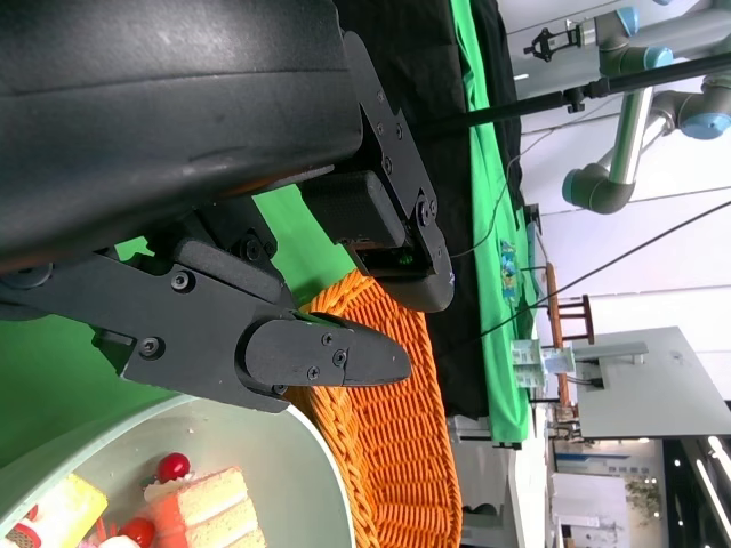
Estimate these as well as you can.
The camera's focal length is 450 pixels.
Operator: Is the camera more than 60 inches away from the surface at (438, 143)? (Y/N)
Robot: N
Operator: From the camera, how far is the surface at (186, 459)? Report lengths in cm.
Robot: 20.1 centimetres
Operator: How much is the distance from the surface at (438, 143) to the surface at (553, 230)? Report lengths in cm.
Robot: 136.8 centimetres
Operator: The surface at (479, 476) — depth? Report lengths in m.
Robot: 2.751 metres
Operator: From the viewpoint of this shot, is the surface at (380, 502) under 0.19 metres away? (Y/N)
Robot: N
